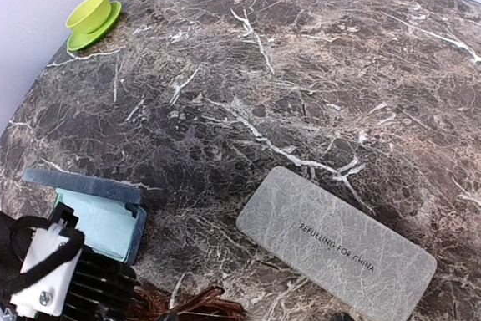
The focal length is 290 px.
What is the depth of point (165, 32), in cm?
41.8
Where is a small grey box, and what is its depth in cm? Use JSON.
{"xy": [356, 257], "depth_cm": 20.0}
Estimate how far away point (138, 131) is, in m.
0.349
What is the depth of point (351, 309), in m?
0.217
